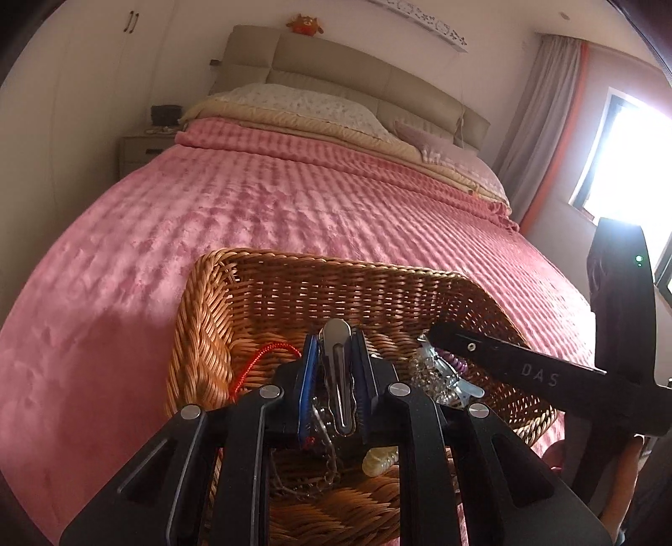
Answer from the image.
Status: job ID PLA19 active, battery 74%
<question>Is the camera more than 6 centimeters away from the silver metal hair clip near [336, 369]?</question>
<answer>yes</answer>
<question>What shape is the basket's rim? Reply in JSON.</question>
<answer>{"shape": "rounded rectangle"}</answer>
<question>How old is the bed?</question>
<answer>I can't tell the bed's age from a photo.</answer>
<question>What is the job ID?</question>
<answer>The job ID is PLA19.</answer>
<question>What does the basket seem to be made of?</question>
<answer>It seems to be made of woven wicker.</answer>
